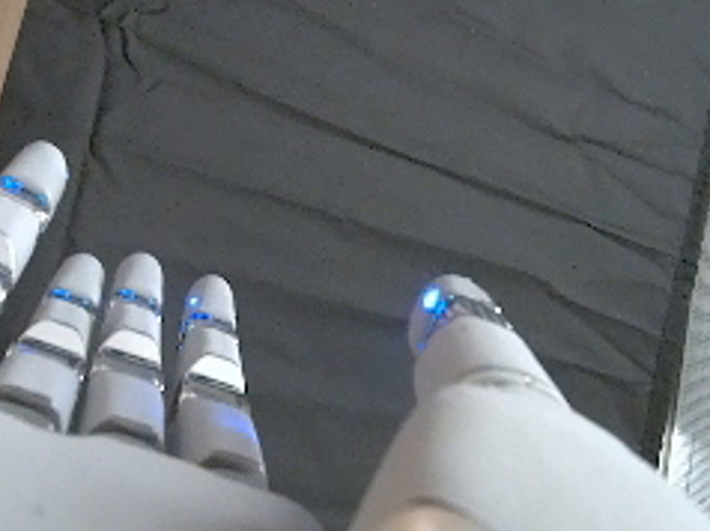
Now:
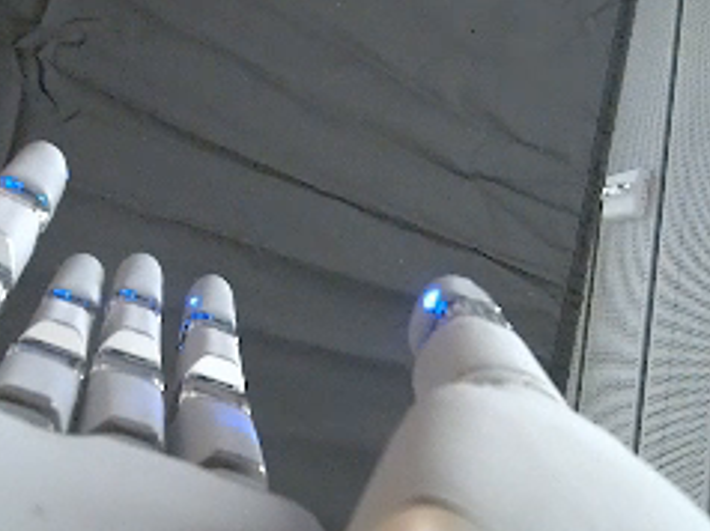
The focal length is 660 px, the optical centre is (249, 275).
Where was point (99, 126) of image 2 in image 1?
[182, 95]
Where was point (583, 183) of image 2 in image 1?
[698, 145]
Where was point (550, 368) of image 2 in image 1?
[659, 345]
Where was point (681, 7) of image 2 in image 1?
out of view
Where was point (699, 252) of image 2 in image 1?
out of view
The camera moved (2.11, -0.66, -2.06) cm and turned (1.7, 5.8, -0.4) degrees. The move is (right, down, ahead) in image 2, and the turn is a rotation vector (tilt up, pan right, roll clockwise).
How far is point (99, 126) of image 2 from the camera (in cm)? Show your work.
Same point in image 1: (182, 95)
Lens distortion: small, but non-square pixels can throw off triangulation
Depth ≈ 68.9 cm
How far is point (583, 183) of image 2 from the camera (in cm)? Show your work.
Same point in image 1: (698, 145)
Lens distortion: small, but non-square pixels can throw off triangulation
Depth ≈ 95.4 cm
